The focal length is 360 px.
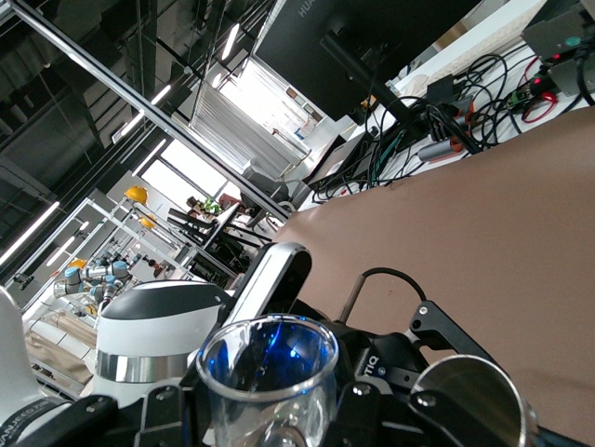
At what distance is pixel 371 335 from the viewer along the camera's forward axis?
0.24 meters

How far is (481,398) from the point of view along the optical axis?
0.497 feet

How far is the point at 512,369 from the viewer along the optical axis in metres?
0.32

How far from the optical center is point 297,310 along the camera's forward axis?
280 mm

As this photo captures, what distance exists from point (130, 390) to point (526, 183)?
1.591ft

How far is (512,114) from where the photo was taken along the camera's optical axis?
1.990ft

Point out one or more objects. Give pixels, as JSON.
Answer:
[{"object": "glass cup", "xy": [271, 373]}]

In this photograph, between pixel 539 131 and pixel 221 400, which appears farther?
pixel 539 131

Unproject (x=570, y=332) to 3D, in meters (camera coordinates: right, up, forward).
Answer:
(0.226, -0.090, 0.298)

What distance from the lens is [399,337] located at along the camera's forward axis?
231mm

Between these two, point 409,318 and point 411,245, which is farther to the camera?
point 411,245

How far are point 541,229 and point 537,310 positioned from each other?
0.10 m

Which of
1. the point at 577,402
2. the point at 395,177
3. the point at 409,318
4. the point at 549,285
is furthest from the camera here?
the point at 395,177

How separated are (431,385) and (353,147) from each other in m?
1.01

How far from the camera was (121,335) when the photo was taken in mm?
262

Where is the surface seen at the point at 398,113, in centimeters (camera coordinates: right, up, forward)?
(23.7, 26.9, 86.6)

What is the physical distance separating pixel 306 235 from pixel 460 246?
0.62 metres

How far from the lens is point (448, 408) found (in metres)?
0.10
